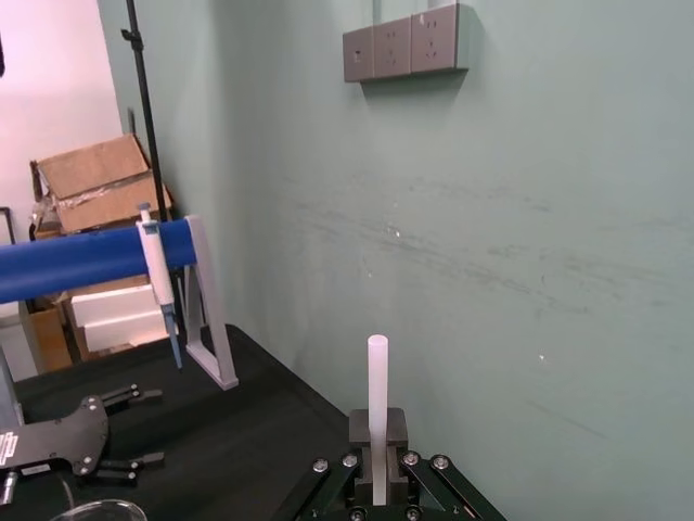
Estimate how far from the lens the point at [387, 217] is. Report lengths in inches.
around 34.3 inches
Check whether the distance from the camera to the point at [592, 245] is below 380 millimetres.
no
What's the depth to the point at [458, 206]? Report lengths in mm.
around 732 millimetres
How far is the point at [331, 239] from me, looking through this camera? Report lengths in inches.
around 40.8 inches
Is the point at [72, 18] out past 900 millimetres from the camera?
yes
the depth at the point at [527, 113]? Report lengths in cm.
around 60.6 centimetres
